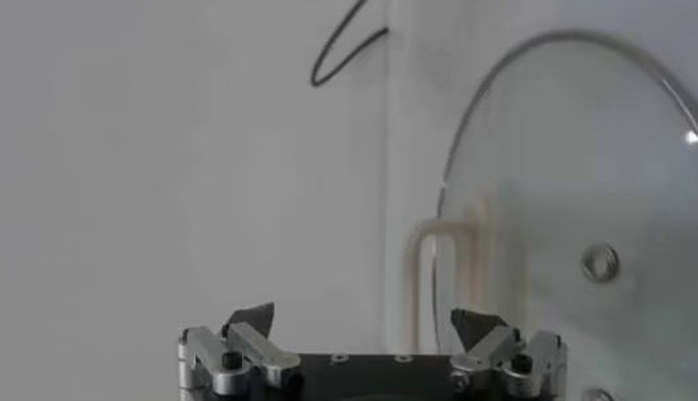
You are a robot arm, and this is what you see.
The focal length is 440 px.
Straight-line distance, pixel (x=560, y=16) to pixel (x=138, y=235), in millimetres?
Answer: Pixel (x=560, y=16) and pixel (x=138, y=235) sit about 563 millimetres from each other.
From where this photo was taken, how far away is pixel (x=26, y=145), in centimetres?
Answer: Pixel (x=26, y=145) appears at a camera distance of 58.0 centimetres.
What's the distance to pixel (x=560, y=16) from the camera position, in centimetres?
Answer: Pixel (x=560, y=16) appears at a camera distance of 23.8 centimetres.
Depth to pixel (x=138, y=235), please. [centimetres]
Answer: The depth of pixel (x=138, y=235) is 60.0 centimetres.
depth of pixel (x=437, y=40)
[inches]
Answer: From the lens, pixel (x=437, y=40) is about 17.0 inches away.
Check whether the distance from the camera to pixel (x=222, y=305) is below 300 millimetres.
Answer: No
